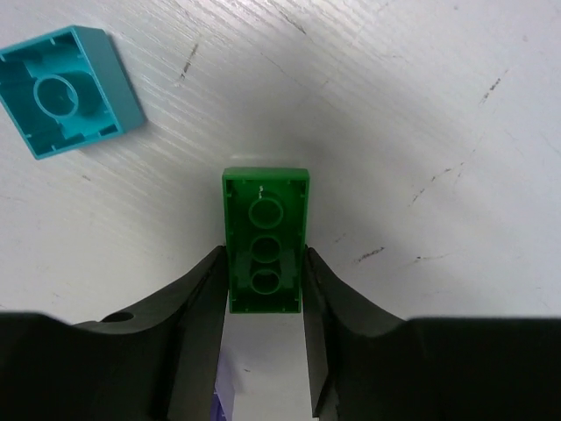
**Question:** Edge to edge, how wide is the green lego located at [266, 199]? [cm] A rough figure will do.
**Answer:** Roughly 3cm.

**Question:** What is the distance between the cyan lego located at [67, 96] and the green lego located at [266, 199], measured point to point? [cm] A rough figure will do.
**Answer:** Roughly 7cm.

